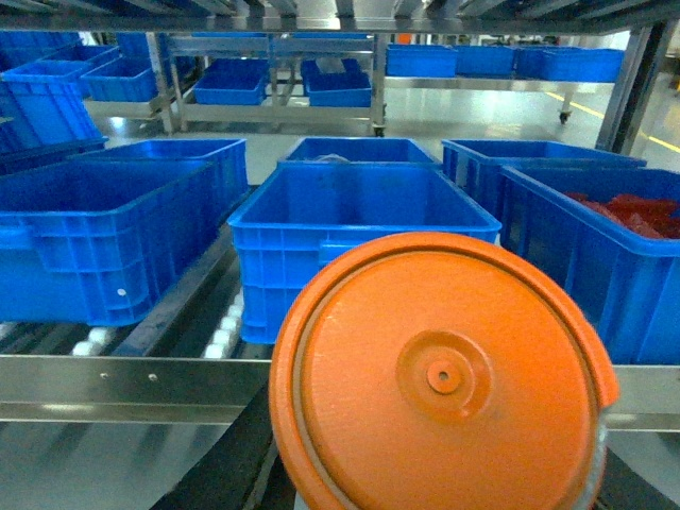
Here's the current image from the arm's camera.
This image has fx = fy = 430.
> I want to know how far the spot at (250,342) is from the spot at (560,323). Give it in millimeters.
499 millimetres
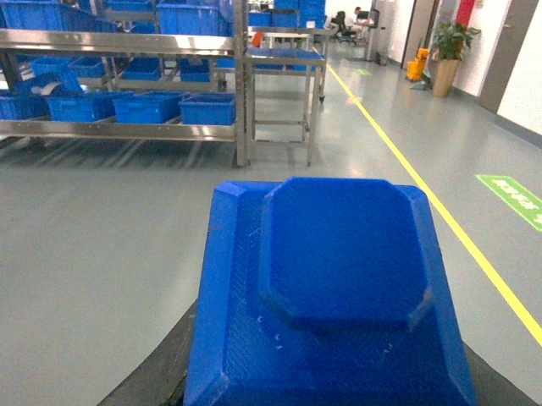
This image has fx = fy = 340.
> I want to know how far the spot at (396,268) is from the spot at (251,210). Give it in millimeters.
30 millimetres
